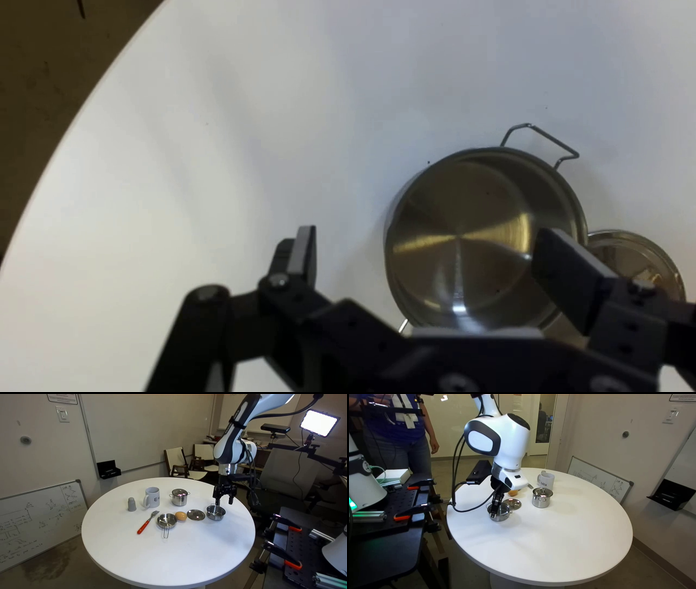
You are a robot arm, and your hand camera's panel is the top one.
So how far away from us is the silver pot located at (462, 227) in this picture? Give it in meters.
0.22 meters.
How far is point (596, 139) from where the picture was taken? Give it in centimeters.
23 centimeters.
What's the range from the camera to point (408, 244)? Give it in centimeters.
22 centimeters.
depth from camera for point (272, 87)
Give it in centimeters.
21 centimeters.
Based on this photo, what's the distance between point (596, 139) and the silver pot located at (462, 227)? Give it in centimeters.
10 centimeters.
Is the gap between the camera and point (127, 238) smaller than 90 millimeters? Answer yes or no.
No.
